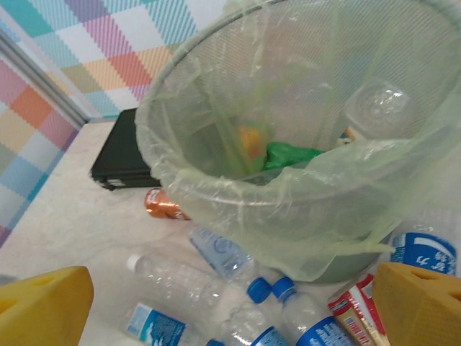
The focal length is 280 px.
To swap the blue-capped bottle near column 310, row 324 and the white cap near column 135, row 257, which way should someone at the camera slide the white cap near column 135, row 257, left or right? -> right
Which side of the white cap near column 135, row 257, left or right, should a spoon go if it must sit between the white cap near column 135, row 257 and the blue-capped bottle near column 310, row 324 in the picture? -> right
